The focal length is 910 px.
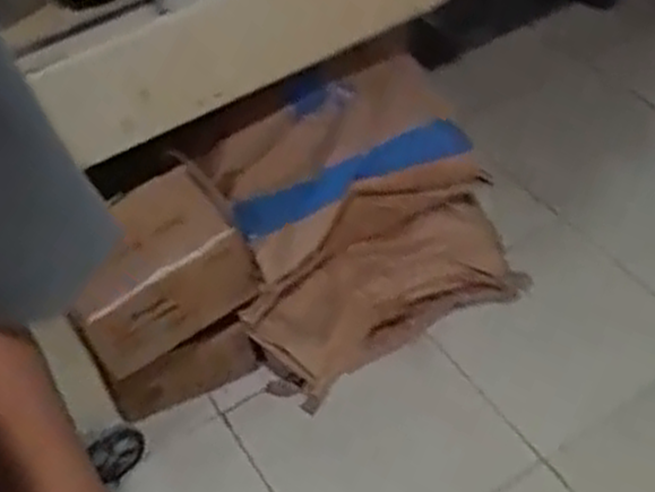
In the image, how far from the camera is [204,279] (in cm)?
142.5

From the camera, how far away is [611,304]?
5.992ft

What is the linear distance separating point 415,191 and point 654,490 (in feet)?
2.179

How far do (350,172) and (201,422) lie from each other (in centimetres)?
52.2

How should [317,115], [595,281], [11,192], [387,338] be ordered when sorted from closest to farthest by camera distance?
[11,192] → [317,115] → [387,338] → [595,281]

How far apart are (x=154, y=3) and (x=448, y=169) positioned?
2.018 feet

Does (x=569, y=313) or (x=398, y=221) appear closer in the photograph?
(x=398, y=221)

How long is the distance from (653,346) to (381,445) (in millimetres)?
592

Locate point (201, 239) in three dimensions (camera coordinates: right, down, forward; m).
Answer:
(-0.178, -0.010, 1.296)

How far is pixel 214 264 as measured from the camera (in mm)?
1425

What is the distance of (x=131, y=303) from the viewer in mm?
1285

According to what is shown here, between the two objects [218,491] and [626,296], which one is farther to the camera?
[626,296]

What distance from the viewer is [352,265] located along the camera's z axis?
1662 mm

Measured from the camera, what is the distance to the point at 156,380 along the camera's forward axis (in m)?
1.733

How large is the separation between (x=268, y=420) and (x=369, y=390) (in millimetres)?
188

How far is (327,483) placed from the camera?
1.567 metres

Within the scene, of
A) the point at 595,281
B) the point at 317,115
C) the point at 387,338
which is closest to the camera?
the point at 317,115

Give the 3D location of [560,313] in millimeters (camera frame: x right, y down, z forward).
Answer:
(483, 141, 1867)

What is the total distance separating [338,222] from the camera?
61.83 inches

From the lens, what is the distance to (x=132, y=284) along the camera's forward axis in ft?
4.244

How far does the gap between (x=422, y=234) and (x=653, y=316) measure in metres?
0.544

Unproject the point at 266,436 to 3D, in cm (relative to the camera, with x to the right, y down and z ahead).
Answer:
(-10.8, 33.7, 162.3)

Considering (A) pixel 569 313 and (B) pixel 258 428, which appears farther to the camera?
(A) pixel 569 313
